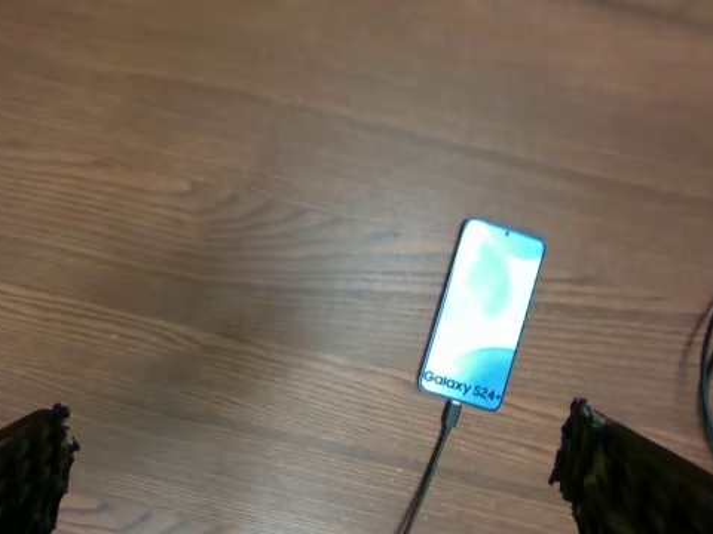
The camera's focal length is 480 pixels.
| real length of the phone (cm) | 15.8 |
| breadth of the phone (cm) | 7.6 |
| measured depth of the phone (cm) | 42.2 |
